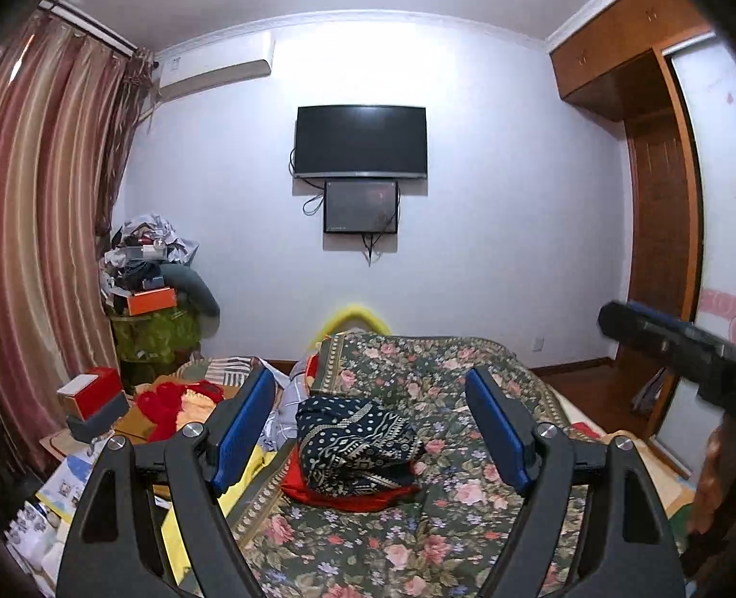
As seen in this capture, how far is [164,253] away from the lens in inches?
54.06

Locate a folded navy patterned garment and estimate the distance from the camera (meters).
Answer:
(357, 447), 0.413 meters

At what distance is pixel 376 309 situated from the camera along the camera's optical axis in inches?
67.73

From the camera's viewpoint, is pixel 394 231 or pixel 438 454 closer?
pixel 438 454

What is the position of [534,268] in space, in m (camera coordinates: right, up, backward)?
(1.088, 0.197, -1.700)

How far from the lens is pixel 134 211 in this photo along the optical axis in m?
1.527

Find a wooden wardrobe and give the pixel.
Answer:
[657,186]

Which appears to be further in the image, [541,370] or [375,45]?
[541,370]

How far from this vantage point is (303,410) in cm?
54.0

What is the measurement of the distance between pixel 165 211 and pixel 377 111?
1469mm

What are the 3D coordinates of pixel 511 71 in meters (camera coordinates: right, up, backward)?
(0.985, 1.562, -1.393)

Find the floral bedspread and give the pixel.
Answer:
(432,550)

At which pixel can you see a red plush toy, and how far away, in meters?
(171, 406), 0.539 meters

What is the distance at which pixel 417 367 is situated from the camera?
89.4 centimetres

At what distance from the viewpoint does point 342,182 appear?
1.485 metres

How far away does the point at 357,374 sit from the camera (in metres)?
0.796

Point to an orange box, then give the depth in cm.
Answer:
(152,301), 118.3 cm

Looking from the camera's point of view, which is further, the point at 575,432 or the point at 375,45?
the point at 375,45

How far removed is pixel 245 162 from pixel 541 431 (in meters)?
1.846

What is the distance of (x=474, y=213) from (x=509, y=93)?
933mm

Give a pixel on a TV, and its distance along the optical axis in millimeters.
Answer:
[360,141], 1444 millimeters

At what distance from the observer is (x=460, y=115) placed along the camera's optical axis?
1.477 meters

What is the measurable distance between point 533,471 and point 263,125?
189.7 cm
